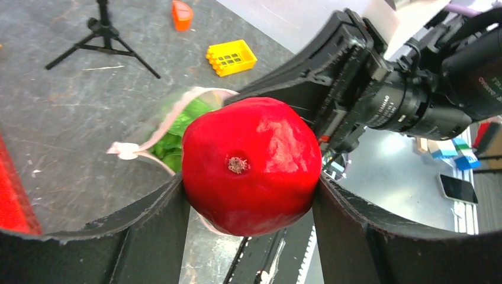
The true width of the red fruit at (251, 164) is 0.07 m.
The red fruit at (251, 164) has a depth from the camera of 0.10 m.
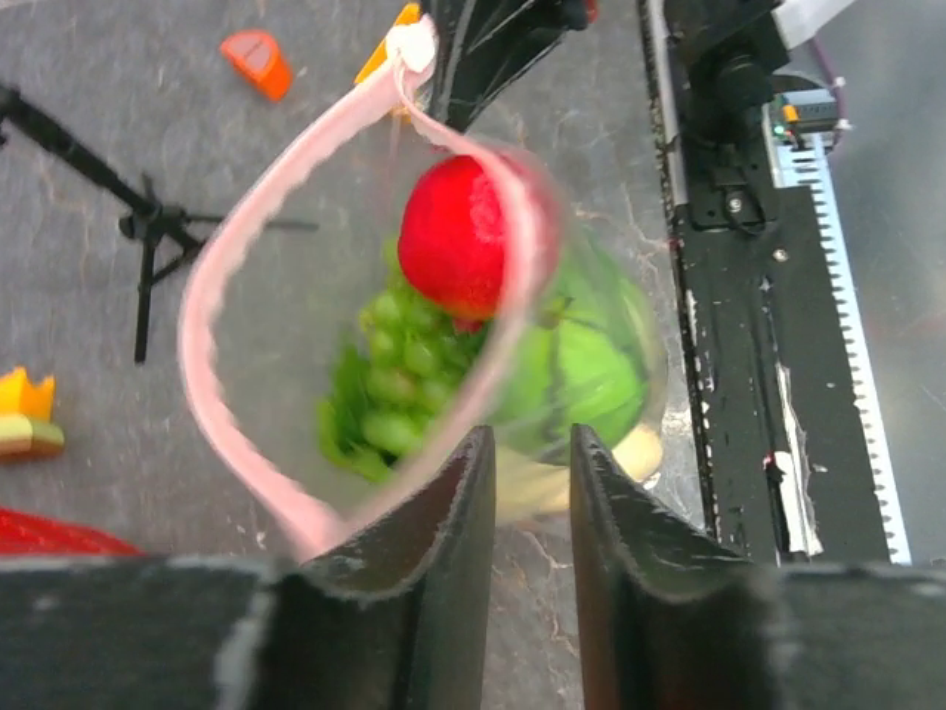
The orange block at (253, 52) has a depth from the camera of 0.59 m.
